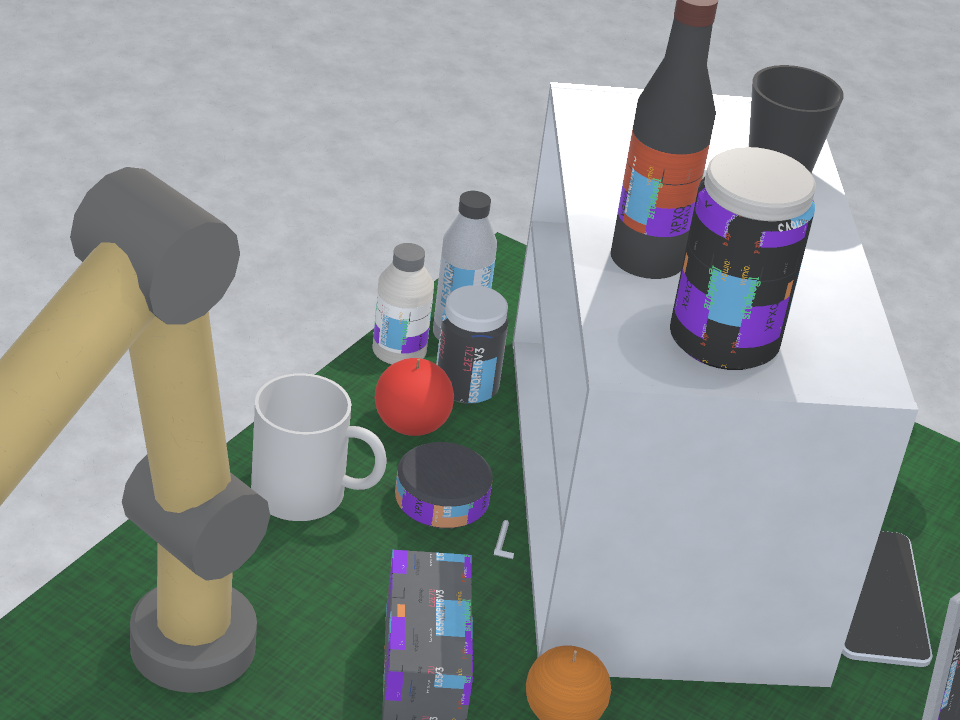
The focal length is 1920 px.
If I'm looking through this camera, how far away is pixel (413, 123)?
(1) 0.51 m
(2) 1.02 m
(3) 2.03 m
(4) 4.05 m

4

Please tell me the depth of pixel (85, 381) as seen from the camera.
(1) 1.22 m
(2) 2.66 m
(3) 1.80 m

1

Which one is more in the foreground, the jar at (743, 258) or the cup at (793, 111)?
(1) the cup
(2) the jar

2

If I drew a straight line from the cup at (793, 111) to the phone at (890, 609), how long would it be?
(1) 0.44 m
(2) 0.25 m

1

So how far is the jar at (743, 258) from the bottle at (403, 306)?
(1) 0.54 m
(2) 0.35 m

1

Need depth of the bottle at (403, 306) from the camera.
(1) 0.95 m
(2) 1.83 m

2

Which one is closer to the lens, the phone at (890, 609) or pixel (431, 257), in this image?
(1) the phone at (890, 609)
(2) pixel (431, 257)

1

